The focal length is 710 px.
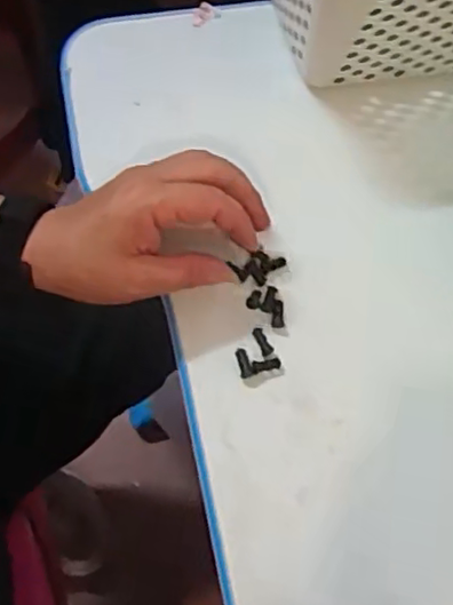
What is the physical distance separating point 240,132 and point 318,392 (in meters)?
0.18

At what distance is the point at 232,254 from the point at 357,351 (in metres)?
0.09

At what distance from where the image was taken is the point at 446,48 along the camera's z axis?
47.7 centimetres

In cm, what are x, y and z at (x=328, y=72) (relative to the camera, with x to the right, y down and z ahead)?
(7.1, -16.0, 48.1)

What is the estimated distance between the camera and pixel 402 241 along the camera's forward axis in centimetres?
46.5

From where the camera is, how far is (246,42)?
1.657 ft

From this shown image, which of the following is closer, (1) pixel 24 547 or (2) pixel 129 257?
(2) pixel 129 257

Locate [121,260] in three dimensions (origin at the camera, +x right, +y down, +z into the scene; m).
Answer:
(-0.057, -0.023, 0.378)

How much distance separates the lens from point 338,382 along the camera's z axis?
0.43 meters

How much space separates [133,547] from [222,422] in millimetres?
643

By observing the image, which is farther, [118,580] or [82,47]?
[118,580]

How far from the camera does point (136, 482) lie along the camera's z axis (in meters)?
1.02

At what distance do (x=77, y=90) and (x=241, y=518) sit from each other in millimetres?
306

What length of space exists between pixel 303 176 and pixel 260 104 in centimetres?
6.3

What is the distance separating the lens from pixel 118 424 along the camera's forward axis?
3.387ft

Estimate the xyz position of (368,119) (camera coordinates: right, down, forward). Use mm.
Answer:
(101, -130, 498)

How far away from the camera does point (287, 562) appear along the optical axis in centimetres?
39.9

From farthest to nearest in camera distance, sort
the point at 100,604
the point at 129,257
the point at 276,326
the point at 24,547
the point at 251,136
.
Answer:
the point at 100,604
the point at 24,547
the point at 251,136
the point at 276,326
the point at 129,257

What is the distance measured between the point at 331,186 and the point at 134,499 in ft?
2.22

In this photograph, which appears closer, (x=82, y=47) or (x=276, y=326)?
(x=276, y=326)

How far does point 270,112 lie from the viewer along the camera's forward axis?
48.5cm

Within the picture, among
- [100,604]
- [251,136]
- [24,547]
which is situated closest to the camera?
[251,136]

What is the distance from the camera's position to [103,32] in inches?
19.55
